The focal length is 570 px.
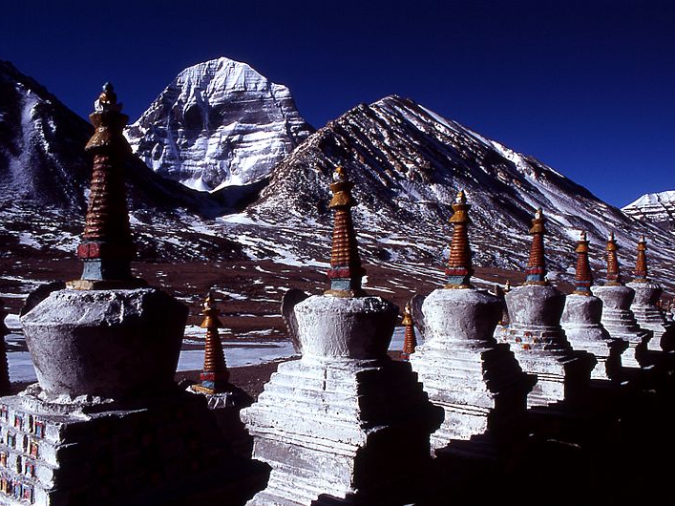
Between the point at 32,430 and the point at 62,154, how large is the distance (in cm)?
6825

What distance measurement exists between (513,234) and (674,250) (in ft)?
99.5

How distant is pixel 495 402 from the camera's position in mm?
4798

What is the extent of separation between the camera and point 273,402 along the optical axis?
394 cm

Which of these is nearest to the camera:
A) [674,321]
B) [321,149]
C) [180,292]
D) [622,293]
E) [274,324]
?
[622,293]

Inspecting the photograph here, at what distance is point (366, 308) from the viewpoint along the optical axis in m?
3.81

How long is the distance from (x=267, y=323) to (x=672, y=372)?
15955mm

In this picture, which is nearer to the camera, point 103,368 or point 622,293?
point 103,368

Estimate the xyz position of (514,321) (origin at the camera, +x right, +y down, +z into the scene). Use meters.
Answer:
(2.05, 0.79, 6.58)

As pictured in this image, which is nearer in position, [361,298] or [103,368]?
[103,368]

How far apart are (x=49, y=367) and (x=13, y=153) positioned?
68084 millimetres

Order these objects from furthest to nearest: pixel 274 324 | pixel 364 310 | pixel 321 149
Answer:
pixel 321 149 > pixel 274 324 > pixel 364 310

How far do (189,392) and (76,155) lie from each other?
68.6 meters

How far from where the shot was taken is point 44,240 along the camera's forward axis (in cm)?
4043

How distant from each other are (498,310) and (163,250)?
39.3 meters

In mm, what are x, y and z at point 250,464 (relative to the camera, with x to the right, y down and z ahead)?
(-525, 1278, 3447)

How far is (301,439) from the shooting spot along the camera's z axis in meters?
3.70

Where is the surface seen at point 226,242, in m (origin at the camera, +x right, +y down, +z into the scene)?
(-9.06, -0.90, 46.70)

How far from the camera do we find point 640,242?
1164 centimetres

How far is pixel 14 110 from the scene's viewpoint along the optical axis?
67172mm

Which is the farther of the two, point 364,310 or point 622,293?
point 622,293

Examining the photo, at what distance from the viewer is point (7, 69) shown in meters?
73.7

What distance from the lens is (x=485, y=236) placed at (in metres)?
62.0
